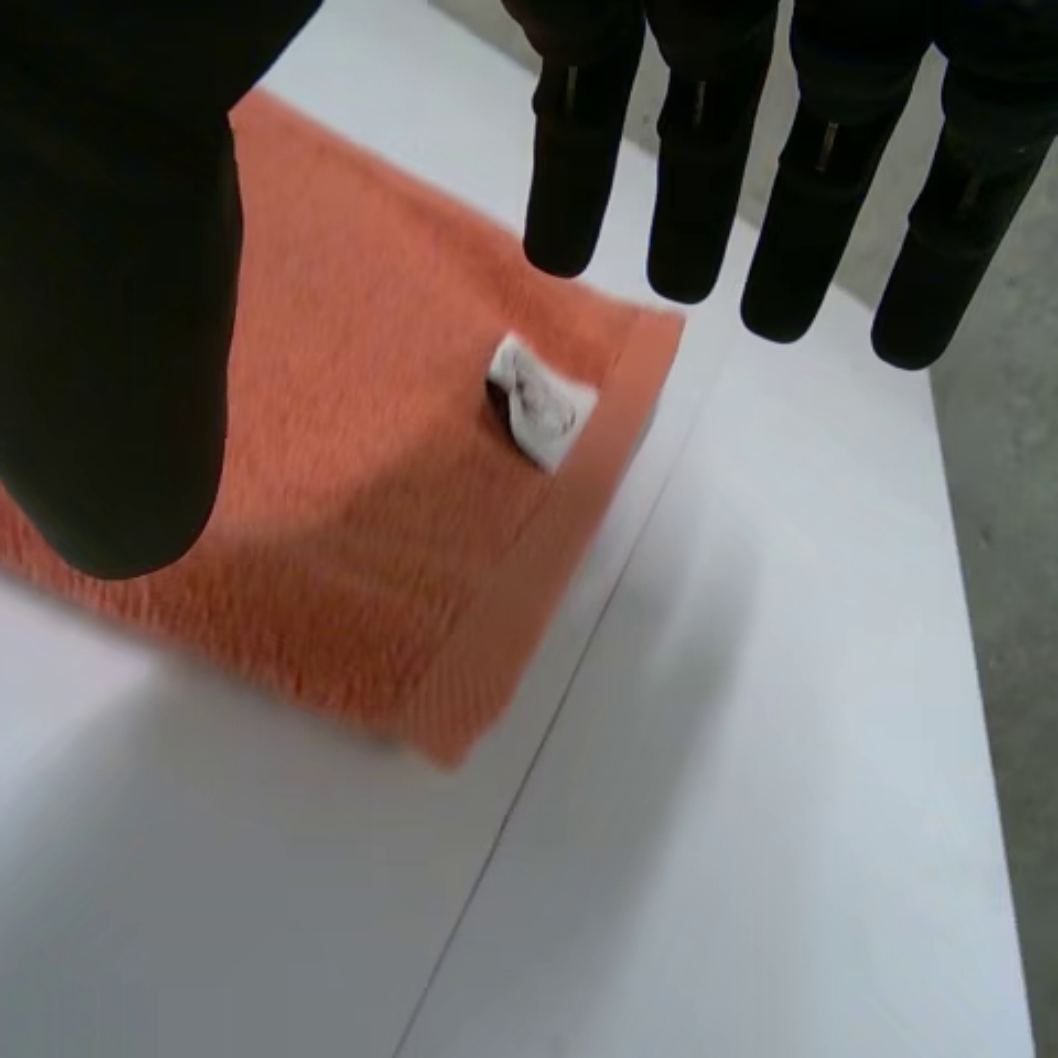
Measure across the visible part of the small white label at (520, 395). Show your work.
True span ~ 3.2 cm
Endpoints: (488, 374), (579, 436)
Span in pixels = sqrt((579 - 488)**2 + (436 - 374)**2) = 110 px
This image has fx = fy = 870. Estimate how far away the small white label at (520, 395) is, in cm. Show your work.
Depth = focal length * true span / span in pixels = 870 * 3.2 / 110 = 25.3 cm
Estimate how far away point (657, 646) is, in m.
0.22
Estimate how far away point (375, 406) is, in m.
0.23
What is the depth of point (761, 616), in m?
0.25
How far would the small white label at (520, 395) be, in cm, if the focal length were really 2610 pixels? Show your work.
Depth = focal length * true span / span in pixels = 2610 * 3.2 / 110 = 75.9 cm
